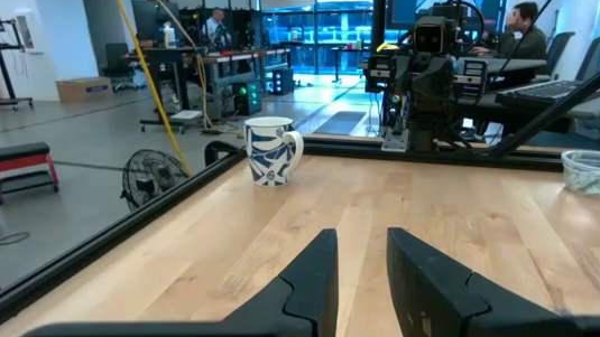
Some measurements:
Camera-to-spot at (158, 245) range (m)? Answer in a sentence. The spot at (158, 245) is at a depth of 0.457 m.
Which one's nearer, the spot at (196, 303) or the spot at (369, 122)? Answer in a sentence. Comparing how far the spot at (196, 303) and the spot at (369, 122) are from the camera, the nearer is the spot at (196, 303).
what is distance between the spot at (369, 122) and the spot at (362, 18)
In m, please. Answer in a sentence. The spot at (369, 122) and the spot at (362, 18) are 1.765 m apart.
